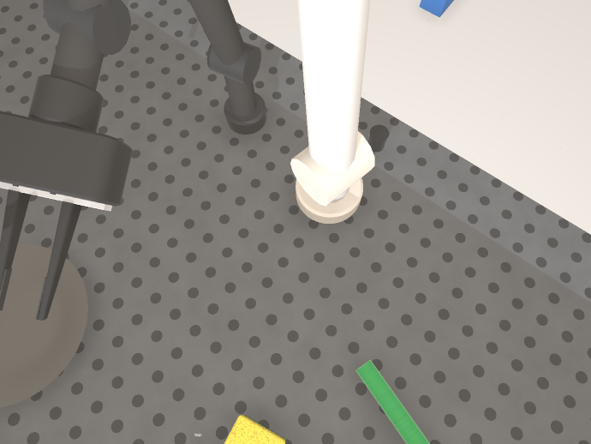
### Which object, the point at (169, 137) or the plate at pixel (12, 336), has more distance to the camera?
The point at (169, 137).

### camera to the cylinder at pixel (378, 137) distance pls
67.0cm.

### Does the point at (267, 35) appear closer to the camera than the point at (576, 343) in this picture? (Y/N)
N.

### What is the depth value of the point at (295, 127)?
71.8cm.

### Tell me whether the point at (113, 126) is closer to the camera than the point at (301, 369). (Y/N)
N.

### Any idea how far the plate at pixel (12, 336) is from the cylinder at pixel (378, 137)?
61.5cm.

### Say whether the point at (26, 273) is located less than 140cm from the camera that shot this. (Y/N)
Y.

